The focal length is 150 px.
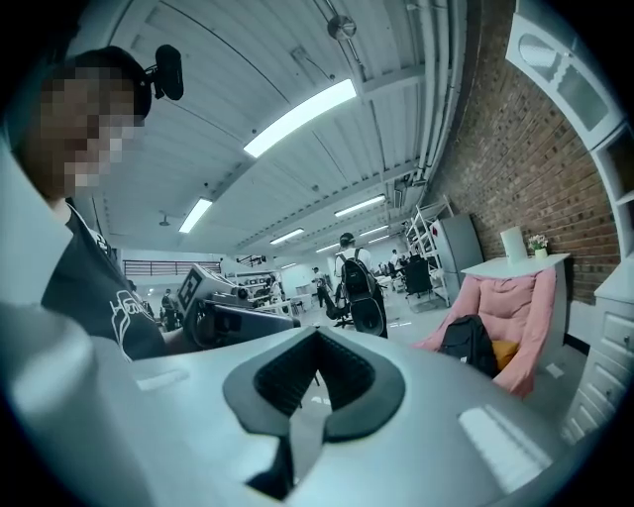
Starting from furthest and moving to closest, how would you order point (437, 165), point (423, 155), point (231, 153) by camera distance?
point (437, 165) → point (423, 155) → point (231, 153)

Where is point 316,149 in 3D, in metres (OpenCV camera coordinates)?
(0.007, -1.522, 1.910)

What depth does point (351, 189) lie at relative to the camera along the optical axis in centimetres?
305.2

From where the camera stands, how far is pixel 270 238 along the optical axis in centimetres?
425.7

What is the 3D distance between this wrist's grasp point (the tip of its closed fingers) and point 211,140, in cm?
215.9

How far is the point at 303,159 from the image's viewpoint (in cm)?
207.5

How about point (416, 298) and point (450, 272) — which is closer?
point (450, 272)

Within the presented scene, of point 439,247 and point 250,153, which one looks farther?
point 439,247

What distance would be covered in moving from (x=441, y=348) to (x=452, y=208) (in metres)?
2.835

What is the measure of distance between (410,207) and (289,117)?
436.2 cm

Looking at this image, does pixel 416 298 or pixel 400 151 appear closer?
pixel 400 151

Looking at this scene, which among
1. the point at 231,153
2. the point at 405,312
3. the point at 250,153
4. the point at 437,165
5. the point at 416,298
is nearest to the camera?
the point at 250,153

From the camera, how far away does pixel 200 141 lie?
3.980 ft

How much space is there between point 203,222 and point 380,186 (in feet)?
13.488

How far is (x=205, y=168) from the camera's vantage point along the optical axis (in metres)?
1.613

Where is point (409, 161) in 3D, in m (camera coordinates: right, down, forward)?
(1.901, -1.873, 2.469)

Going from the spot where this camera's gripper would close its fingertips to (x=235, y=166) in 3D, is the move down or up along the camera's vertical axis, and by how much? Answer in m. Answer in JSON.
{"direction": "up", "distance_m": 1.278}

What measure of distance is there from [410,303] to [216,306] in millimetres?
3964

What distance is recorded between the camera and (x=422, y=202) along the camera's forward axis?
3546mm

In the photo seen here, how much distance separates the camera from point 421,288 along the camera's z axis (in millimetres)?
2564

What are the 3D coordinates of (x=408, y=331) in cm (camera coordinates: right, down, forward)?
(146.0, 122.2, 198.8)

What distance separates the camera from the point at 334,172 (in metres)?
2.544

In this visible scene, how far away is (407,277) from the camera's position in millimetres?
2726

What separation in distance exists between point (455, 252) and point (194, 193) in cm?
415.6

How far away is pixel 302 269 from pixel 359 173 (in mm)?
3358

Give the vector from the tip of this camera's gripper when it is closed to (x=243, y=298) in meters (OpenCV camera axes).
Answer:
(-0.112, 0.020, 0.120)

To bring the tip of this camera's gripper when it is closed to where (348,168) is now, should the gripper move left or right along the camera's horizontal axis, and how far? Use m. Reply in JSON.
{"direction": "right", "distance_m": 0.598}
